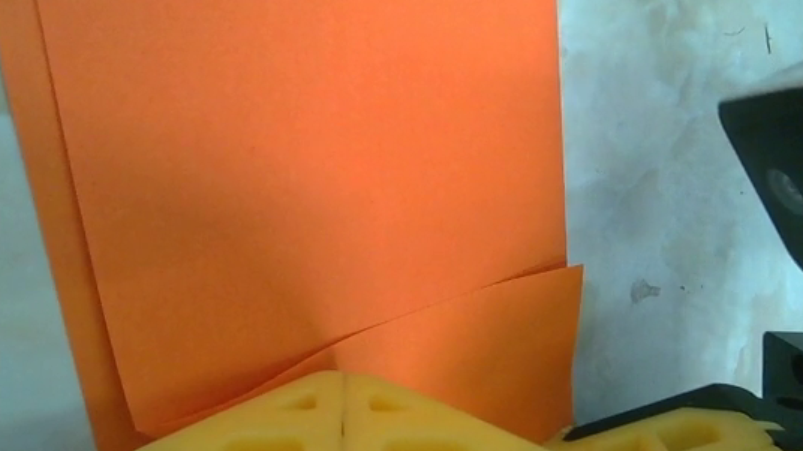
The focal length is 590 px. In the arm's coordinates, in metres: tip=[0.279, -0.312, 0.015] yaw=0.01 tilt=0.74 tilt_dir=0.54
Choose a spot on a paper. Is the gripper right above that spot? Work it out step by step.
Paper: pixel (303, 93)
Where the gripper would land: (337, 398)
Offset right in the picture ≈ -0.007 m
Offset up in the picture ≈ 0.049 m
Picture right, in the arm's axes = (cos(yaw), sin(yaw)) = (cos(0.01), sin(0.01)) = (1.000, 0.010)
Picture up, in the arm's axes = (-sin(yaw), cos(yaw)) = (-0.010, 1.000)
Move = offset right × picture right + offset up × picture up = -0.007 × (1.000, 0.010) + 0.049 × (-0.010, 1.000) = (-0.007, 0.049) m
Goal = tip + move = (0.279, -0.312) + (-0.007, 0.049) = (0.272, -0.263) m
Length of the move = √((-0.007)² + 0.049²) = 0.049 m
Lined up (within 0.02 m)? 0.049 ≥ 0.02, so no
